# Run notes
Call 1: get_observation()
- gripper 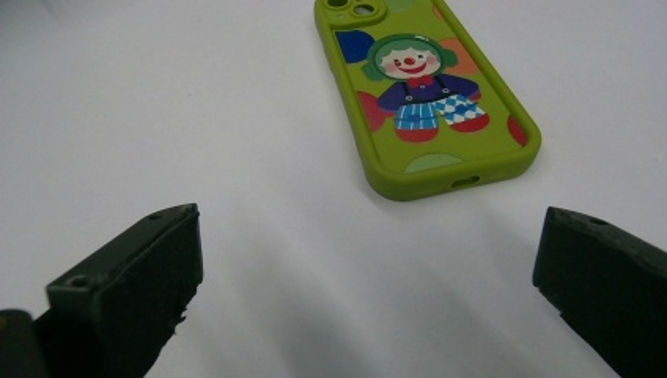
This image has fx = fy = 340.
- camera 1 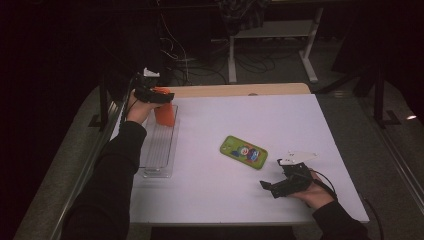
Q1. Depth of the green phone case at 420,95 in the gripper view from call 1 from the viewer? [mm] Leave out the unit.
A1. 160

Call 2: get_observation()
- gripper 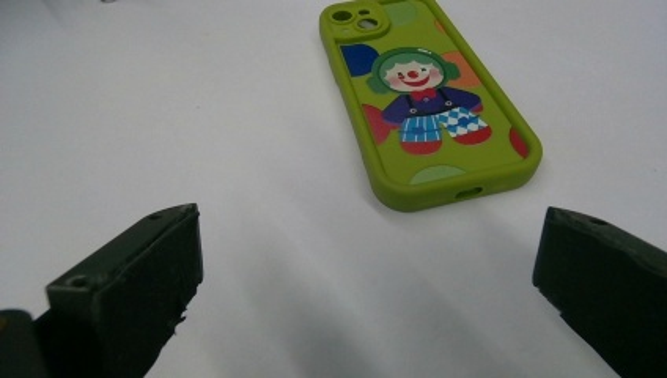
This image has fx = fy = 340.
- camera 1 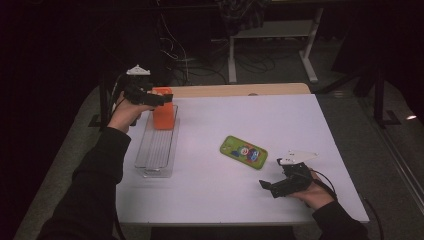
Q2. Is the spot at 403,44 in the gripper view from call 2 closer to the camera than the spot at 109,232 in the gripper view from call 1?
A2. No.

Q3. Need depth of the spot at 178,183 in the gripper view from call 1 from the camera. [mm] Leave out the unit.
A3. 156

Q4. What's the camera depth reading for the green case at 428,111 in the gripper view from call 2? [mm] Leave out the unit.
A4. 163

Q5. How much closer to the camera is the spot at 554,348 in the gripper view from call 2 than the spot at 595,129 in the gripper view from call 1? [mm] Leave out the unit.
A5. 41

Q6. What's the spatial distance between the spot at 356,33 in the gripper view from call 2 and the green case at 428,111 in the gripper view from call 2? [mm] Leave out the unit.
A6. 72

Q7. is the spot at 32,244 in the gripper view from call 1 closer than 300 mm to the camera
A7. Yes.

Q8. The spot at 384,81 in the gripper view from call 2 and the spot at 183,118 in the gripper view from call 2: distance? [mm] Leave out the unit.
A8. 112

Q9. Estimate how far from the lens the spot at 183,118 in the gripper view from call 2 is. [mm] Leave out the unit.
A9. 189

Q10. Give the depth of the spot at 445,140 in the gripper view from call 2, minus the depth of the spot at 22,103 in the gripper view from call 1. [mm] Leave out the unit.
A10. -44

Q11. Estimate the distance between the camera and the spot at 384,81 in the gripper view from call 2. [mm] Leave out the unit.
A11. 177

